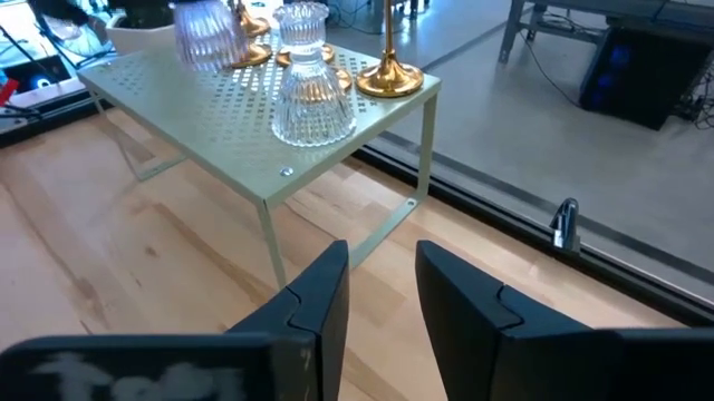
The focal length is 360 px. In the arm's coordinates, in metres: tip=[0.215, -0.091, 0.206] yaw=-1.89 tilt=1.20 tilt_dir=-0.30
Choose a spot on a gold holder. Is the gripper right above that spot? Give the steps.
Gold holder: pixel (391, 79)
Where the gripper would land: below the image
Offset right in the image ~ 0.018 m
Offset up in the image ~ 0.257 m
Image right, in the arm's axes = (cos(yaw), sin(yaw)) = (cos(-1.89), sin(-1.89)) = (-0.314, -0.949)
Image up, in the arm's axes = (-sin(yaw), cos(yaw)) = (0.949, -0.314)
Move = offset right * image right + offset up * image up = 0.018 * (-0.314, -0.949) + 0.257 * (0.949, -0.314) = (0.238, -0.098) m
Target = tip + move = (0.215, -0.091) + (0.238, -0.098) = (0.453, -0.189) m
Distance to move = sqrt(0.238**2 + (-0.098)**2) = 0.257 m
Lined up (within 0.02 m)? 0.257 >= 0.02, so no
